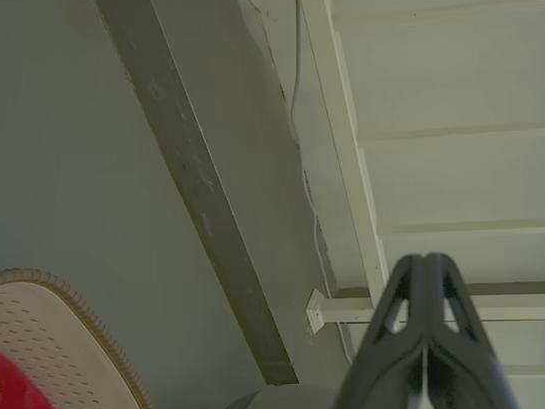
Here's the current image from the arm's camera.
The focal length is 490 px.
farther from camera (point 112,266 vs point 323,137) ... point 323,137
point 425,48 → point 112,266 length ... 65.2 centimetres
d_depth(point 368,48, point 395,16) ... 25.4 centimetres
